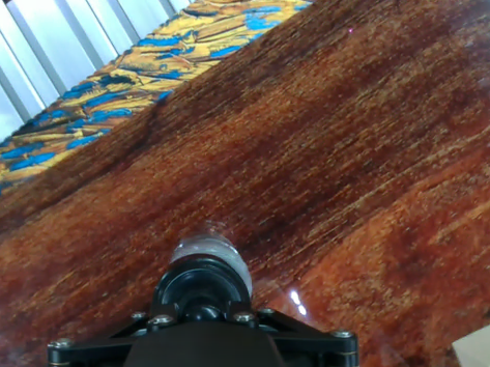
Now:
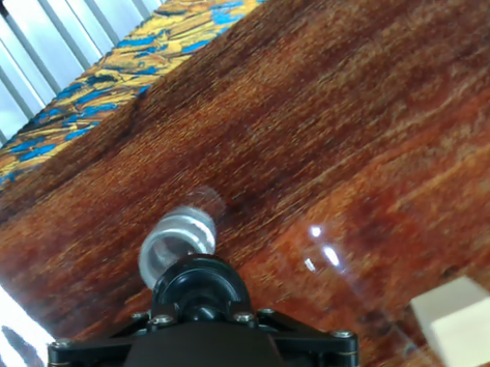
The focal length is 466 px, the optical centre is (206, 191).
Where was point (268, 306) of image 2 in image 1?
hidden
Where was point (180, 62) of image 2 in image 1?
[208, 68]
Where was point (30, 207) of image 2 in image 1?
[17, 228]
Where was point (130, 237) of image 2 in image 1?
[137, 267]
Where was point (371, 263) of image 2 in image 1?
[410, 302]
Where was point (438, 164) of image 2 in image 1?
[480, 193]
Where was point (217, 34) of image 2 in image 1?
[249, 40]
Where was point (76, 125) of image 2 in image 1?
[81, 132]
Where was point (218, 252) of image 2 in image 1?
hidden
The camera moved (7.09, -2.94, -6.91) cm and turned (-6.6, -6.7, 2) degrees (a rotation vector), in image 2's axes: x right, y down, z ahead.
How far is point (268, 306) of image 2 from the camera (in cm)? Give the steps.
In image 1: hidden, so can't triangulate
Depth by eye: about 50.4 cm
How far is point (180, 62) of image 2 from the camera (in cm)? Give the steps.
In image 1: (208, 68)
Lens distortion: small
Corrected for the turn = (208, 68) rotated by (6.6, 6.7, -2) degrees = (258, 6)
Shift in x = 258 - 180 = 78 px
Pixels from centre = 258 - 206 = 52 px
Depth = (focal length * move right - pixels from centre * move ahead) / shift = (466 * 7.09 - 52 * (-6.91)) / 78 = (3303.94 - (-359.32)) / 78 = 3663.26 / 78 = 47.0 cm
